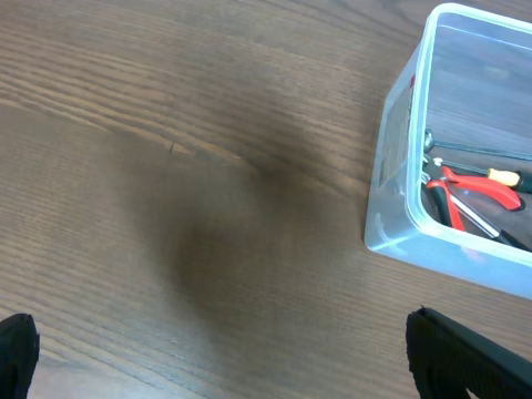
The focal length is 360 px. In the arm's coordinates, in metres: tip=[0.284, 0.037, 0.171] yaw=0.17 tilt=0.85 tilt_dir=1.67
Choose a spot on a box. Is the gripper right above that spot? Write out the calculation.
Box: at (488, 89)
Going straight down, the gripper lands at: (209, 339)
Offset right in the image ≈ 0.236 m
Offset up in the image ≈ 0.207 m
Image right, in the arm's axes = (cos(yaw), sin(yaw)) = (cos(0.17), sin(0.17)) = (0.986, 0.169)
Image up, in the arm's axes = (-sin(yaw), cos(yaw)) = (-0.169, 0.986)
Move = offset right * image right + offset up * image up = 0.236 * (0.986, 0.169) + 0.207 * (-0.169, 0.986) = (0.198, 0.244) m
New position = tip + move = (0.284, 0.037) + (0.198, 0.244) = (0.482, 0.281) m
Distance to move = sqrt(0.198^2 + 0.244^2) = 0.314 m
Lined up (within 0.02 m)? 0.314 >= 0.02, so no
